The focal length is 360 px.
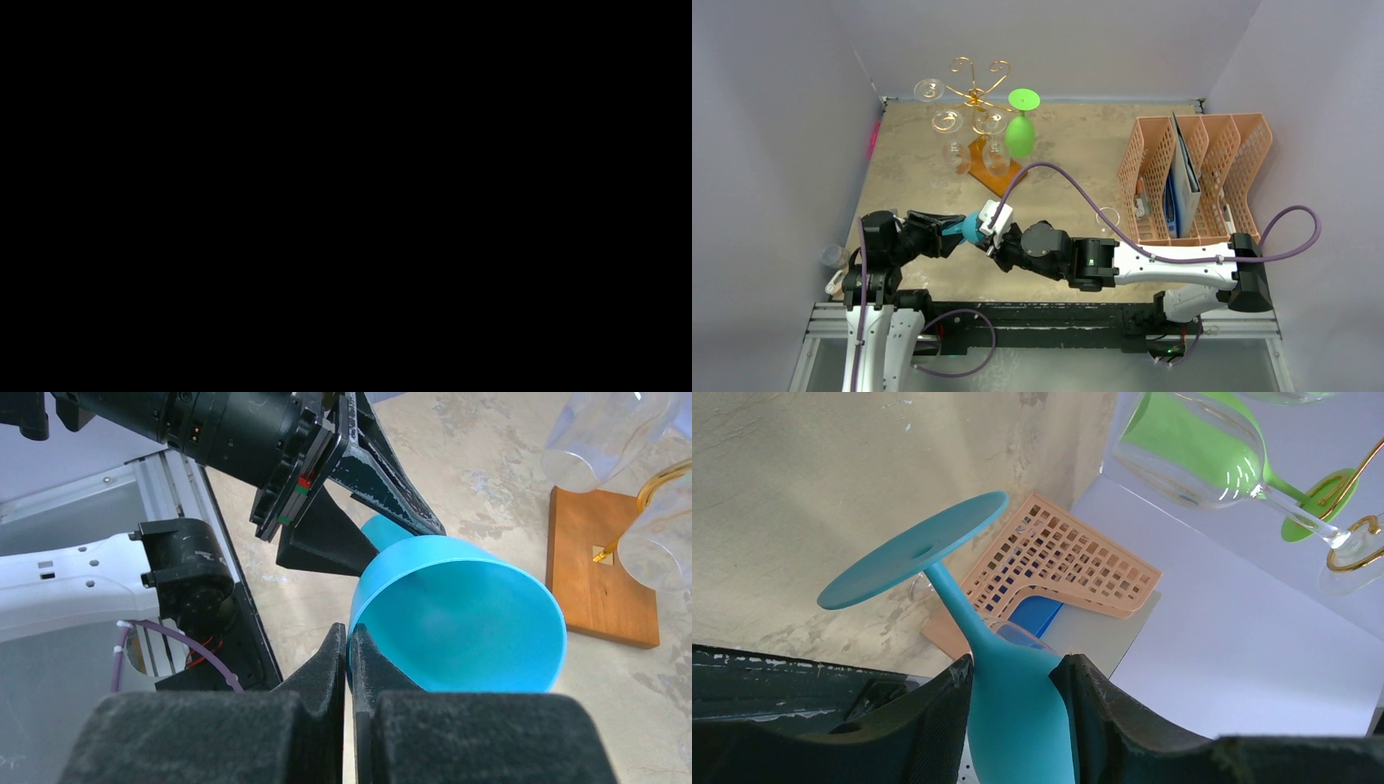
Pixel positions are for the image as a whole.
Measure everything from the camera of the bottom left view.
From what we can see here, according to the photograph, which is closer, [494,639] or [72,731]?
[494,639]

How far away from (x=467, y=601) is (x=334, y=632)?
7.5 cm

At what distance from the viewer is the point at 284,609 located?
1.436 feet

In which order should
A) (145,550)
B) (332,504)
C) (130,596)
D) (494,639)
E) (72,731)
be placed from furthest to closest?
1. (72,731)
2. (145,550)
3. (130,596)
4. (332,504)
5. (494,639)

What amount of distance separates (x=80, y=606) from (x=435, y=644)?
10.35 inches

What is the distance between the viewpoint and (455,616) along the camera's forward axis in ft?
0.575

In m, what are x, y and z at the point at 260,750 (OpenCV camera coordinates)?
(-0.008, 0.014, 0.031)

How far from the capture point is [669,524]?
245 millimetres

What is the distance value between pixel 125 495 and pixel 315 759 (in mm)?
583

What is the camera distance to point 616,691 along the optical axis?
0.392 metres

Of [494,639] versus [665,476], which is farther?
[665,476]

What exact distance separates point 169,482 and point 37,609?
0.322m

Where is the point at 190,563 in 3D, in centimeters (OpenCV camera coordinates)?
(-13.8, -2.6, 30.0)

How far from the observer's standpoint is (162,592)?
290 mm

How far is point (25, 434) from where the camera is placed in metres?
0.149

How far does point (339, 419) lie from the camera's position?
0.578 feet

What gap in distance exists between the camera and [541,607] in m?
0.140

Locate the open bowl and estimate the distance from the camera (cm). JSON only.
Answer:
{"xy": [466, 612], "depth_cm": 17.2}
